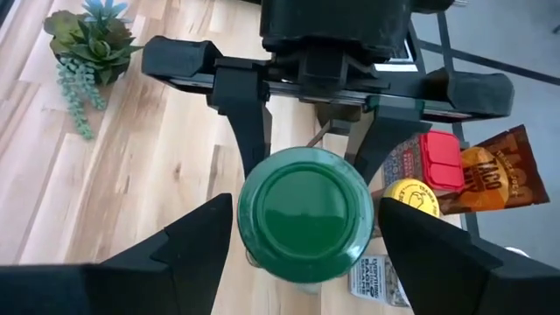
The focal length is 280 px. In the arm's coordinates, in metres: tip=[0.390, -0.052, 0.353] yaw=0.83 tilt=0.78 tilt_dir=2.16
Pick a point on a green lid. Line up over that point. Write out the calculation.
Green lid: at (306, 206)
Where the gripper would land: (308, 207)
Offset right in the image: about -0.007 m
Offset up in the image: about -0.004 m
Image right, in the arm's axes = (cos(yaw), sin(yaw)) = (cos(0.83), sin(0.83)) = (0.675, 0.738)
Image up, in the arm's axes = (-sin(yaw), cos(yaw)) = (-0.738, 0.675)
Move = offset right * image right + offset up * image up = -0.007 * (0.675, 0.738) + (-0.004) * (-0.738, 0.675) = (-0.002, -0.008) m
Target = tip + move = (0.390, -0.052) + (-0.002, -0.008) = (0.388, -0.060) m
Length of the move = sqrt((-0.002)^2 + (-0.008)^2) = 0.008 m
Lined up to begin with (within 0.02 m)? 0.008 < 0.02, so yes
